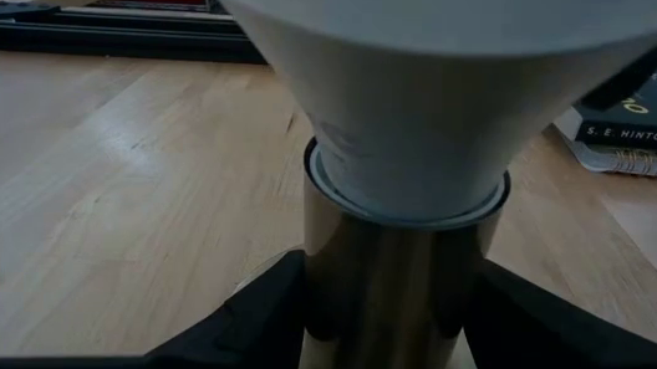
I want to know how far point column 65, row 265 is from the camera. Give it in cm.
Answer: Around 16.0 centimetres.
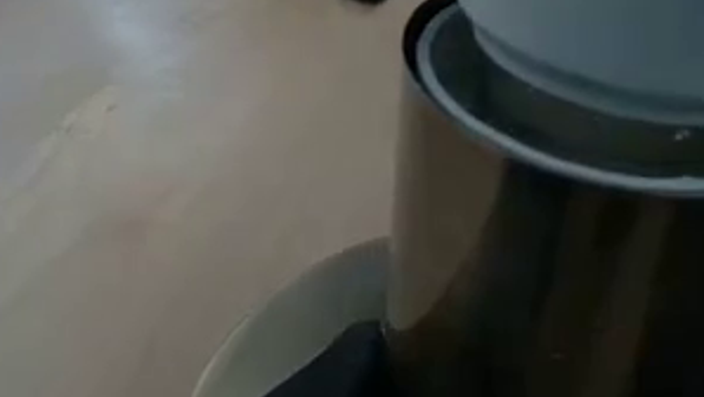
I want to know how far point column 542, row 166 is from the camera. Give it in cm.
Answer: Around 6.0 centimetres.
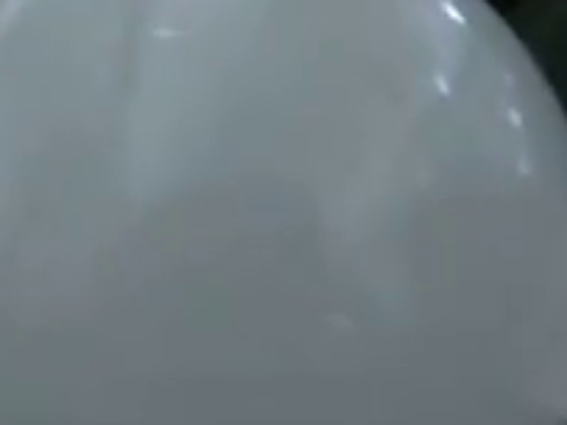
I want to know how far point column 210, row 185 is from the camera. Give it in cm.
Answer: Around 5.8 centimetres.
